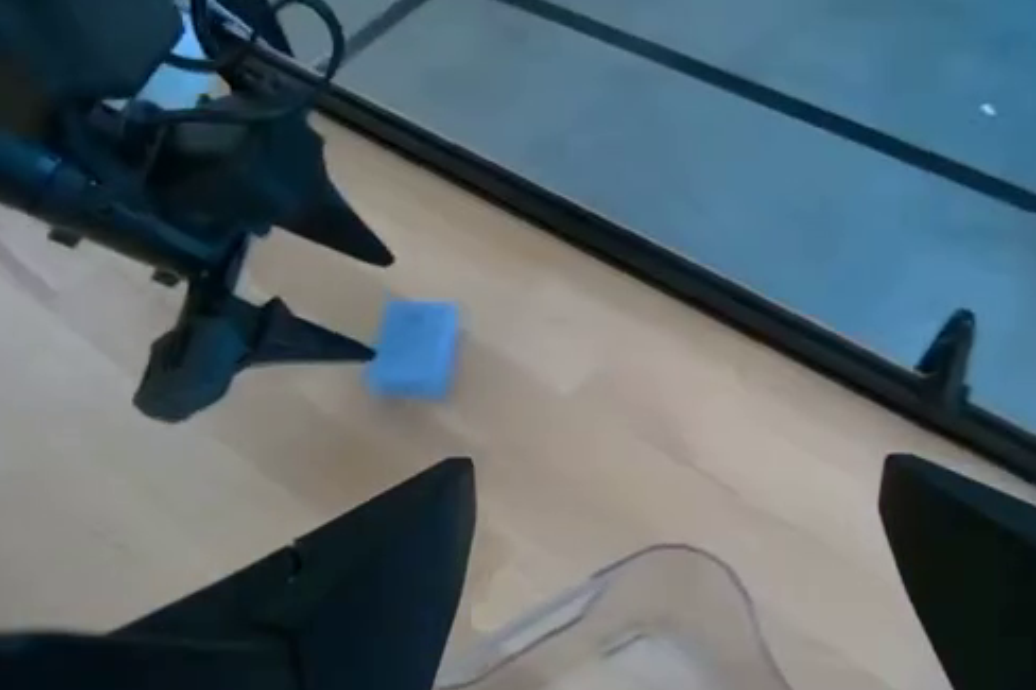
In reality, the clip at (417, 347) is 4.9 centimetres wide.
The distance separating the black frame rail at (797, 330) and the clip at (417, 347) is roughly 23.6 centimetres.
